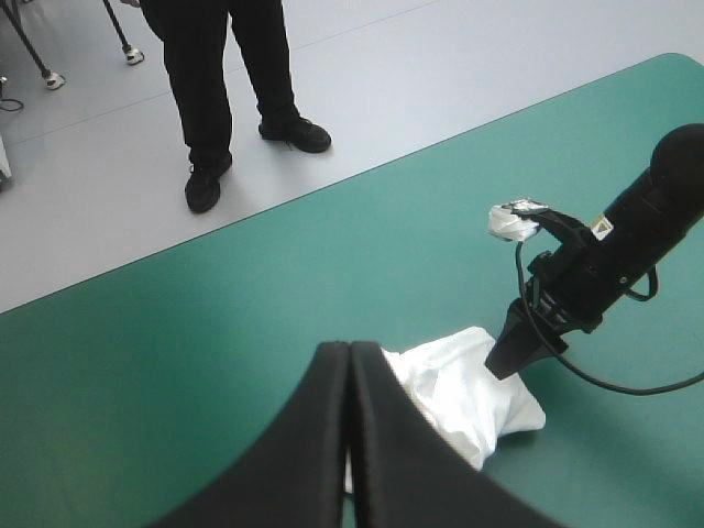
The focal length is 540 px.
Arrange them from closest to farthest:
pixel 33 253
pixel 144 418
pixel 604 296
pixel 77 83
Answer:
pixel 604 296, pixel 144 418, pixel 33 253, pixel 77 83

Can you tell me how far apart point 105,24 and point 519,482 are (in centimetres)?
292.4

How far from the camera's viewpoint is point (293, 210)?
0.73 meters

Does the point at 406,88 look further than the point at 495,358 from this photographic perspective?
Yes

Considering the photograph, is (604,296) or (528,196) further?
(528,196)

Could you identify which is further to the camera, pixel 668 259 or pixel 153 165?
pixel 153 165

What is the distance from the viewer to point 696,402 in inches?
20.38

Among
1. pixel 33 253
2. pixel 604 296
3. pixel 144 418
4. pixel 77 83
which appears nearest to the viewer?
pixel 604 296

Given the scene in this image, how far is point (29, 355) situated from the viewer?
63.2cm

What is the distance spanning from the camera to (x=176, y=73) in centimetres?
153.4

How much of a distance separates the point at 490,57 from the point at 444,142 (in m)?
1.56

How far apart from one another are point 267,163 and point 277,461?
1.92 m

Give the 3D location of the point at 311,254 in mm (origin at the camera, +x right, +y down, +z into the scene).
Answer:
(-45, 22, 680)

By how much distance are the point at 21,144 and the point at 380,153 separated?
4.746 feet

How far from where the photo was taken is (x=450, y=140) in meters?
0.79

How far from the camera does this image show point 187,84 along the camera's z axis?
1.56 metres

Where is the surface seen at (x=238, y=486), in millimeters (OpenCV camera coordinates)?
(-13, 30, 66)

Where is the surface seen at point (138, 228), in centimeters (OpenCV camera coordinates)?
(-70.4, -3.0, 183.6)

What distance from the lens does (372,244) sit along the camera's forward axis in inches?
26.72

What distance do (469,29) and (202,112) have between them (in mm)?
1251

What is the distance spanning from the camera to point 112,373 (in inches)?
23.88

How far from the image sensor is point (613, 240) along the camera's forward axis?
1.381 ft

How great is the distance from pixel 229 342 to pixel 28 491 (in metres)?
0.23
